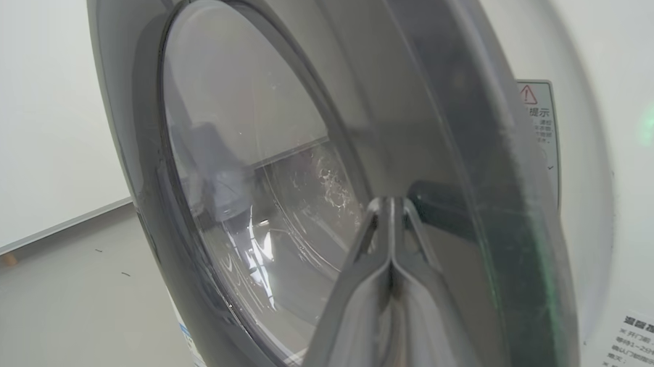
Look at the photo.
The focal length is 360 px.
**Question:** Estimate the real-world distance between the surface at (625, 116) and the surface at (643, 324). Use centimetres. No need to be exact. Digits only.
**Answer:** 9

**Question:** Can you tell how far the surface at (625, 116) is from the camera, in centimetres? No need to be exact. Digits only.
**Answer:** 12

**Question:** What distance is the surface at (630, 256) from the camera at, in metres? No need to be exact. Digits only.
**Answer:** 0.13

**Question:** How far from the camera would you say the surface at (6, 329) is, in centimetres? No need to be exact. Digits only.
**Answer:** 73

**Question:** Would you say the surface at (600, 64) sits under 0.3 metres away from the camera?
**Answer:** Yes.

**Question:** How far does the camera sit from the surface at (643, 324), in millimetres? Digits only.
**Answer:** 138

